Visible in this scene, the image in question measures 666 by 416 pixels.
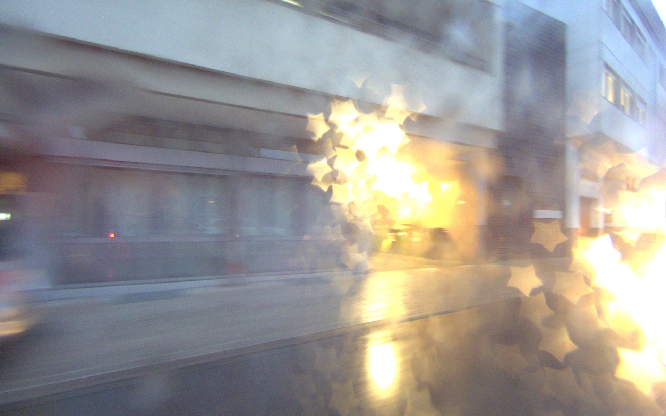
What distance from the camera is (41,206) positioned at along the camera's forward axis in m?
5.64

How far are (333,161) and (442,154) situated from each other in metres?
3.53

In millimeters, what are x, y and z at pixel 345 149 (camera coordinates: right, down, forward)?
(267, -1522, 8891)

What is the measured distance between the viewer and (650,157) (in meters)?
17.5

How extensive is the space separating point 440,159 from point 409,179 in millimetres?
2425

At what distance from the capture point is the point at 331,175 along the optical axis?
315 inches

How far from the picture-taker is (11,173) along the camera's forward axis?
225 inches

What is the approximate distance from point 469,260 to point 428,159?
3.32 meters

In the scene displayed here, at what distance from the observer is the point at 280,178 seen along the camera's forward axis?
7955 mm

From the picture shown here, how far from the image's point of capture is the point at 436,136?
7.80m

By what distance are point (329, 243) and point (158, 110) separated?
15.1 feet

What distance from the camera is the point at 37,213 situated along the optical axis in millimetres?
5599

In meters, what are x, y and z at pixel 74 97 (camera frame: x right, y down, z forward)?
(-4.27, -1.77, 5.58)

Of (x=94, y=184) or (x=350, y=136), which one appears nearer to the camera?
(x=94, y=184)

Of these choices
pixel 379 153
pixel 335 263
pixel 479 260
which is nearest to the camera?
pixel 335 263

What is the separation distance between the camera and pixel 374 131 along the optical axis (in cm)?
740

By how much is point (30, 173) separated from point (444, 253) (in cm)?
1081

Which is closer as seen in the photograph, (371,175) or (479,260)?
(371,175)

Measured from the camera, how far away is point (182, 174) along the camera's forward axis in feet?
22.5

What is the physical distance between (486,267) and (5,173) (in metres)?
10.9

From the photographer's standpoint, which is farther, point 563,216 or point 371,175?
point 563,216

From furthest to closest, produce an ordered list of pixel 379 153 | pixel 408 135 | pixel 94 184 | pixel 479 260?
pixel 479 260
pixel 379 153
pixel 408 135
pixel 94 184

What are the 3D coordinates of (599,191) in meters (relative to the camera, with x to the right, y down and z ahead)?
(13.59, -0.96, 17.59)
